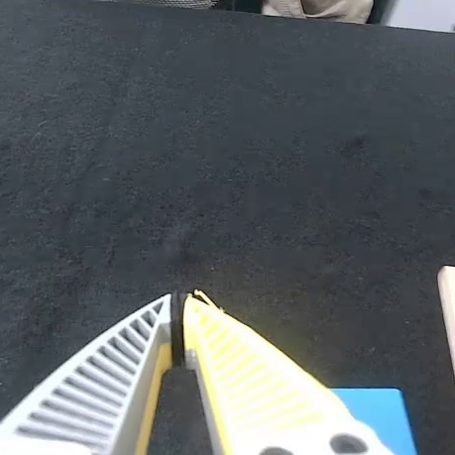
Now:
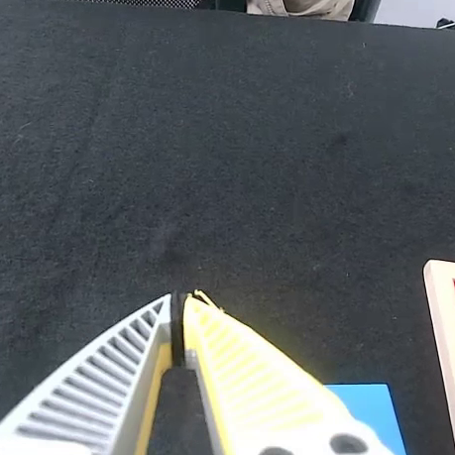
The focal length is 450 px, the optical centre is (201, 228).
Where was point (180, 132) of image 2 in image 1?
[196, 132]
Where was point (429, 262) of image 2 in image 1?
[445, 268]
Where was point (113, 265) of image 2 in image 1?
[126, 263]
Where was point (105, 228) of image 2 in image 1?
[119, 227]
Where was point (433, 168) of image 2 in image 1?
[451, 173]
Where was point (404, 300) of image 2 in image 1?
[419, 307]
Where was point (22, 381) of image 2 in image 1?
[35, 376]
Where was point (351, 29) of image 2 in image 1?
[369, 32]
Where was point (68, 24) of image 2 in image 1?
[87, 23]
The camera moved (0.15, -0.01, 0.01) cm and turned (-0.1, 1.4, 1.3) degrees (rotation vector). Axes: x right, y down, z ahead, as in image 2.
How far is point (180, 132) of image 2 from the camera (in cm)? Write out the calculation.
In image 1: (196, 132)
Lens distortion: small
Corrected for the turn = (196, 132) rotated by (0.1, -1.4, -1.3) degrees = (183, 131)
Shift in x = 183 - 180 = 3 px, too small to triangulate
Depth by eye ≈ 28.2 cm
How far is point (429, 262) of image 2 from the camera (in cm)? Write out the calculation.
In image 1: (445, 268)
Lens distortion: small
Corrected for the turn = (445, 268) rotated by (0.1, -1.4, -1.3) degrees = (432, 261)
Shift in x = 432 - 429 = 3 px, too small to triangulate
Depth by eye ≈ 22.4 cm
